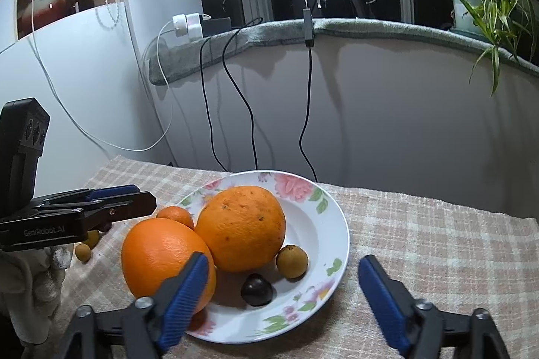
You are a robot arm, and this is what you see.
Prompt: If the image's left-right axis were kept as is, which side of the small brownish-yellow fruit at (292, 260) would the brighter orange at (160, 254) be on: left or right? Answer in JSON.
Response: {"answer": "left"}

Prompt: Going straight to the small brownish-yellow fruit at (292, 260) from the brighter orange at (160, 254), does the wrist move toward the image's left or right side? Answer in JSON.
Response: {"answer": "right"}

